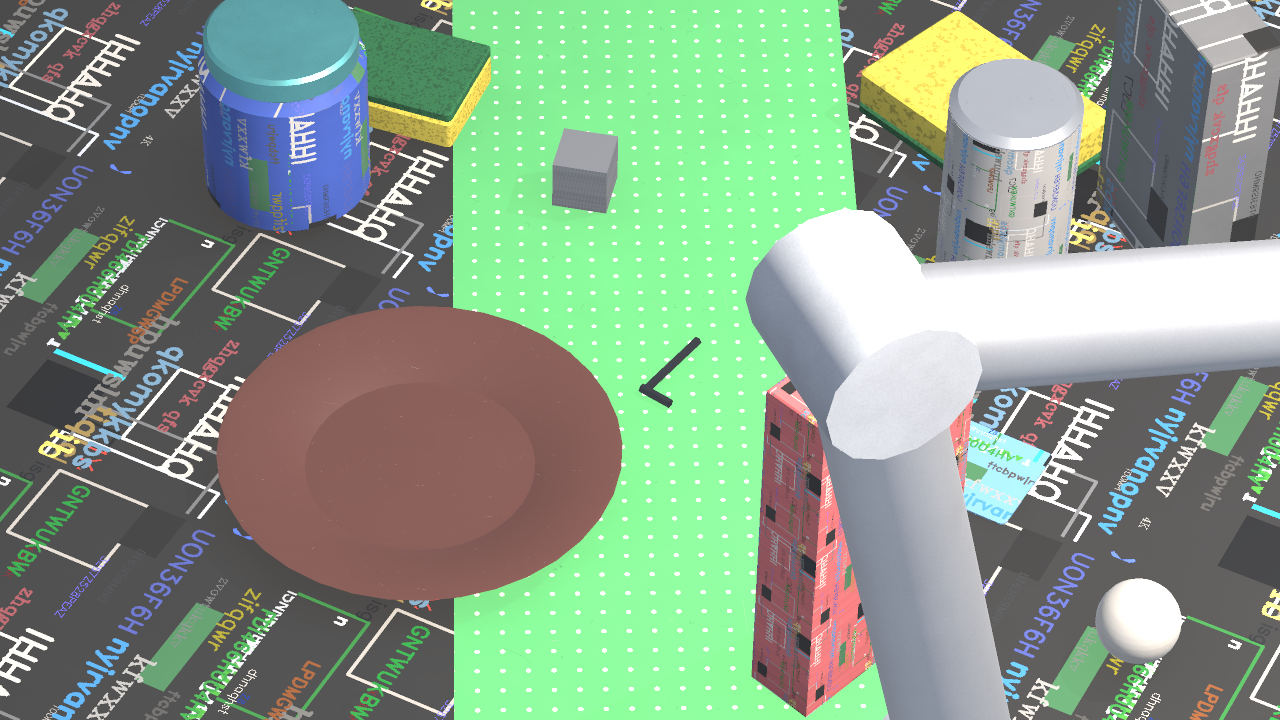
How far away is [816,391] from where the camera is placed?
1.71m

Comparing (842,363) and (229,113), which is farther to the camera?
(229,113)

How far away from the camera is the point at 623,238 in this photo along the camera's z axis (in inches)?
92.77

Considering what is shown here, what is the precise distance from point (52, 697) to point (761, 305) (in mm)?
539

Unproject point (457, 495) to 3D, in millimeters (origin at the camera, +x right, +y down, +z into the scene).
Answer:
(-88, 65, 2224)

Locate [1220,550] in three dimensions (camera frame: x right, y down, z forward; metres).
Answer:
(0.278, 0.091, 2.213)

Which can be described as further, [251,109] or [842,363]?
[251,109]

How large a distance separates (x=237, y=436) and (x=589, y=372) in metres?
0.17

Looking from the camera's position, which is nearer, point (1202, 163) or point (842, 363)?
point (842, 363)

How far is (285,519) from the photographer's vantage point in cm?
220.1

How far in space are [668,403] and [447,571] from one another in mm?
159

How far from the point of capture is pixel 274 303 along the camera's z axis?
2.32 metres

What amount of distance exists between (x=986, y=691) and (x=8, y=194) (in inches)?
27.80

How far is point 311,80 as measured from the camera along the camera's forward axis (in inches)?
89.95

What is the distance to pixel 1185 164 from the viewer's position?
227.0 cm

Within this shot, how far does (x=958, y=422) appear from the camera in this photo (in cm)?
208.9

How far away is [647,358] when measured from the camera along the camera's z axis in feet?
7.53
